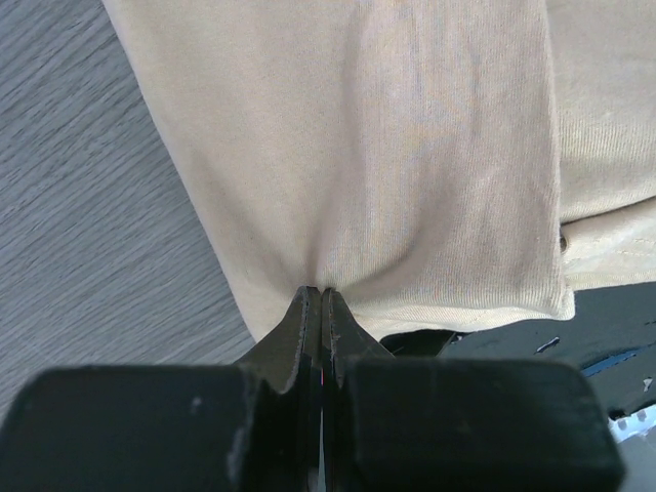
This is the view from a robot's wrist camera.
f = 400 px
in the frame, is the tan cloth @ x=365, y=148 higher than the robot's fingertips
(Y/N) Y
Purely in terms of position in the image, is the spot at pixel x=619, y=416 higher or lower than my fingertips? lower
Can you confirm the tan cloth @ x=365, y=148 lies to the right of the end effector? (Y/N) Y
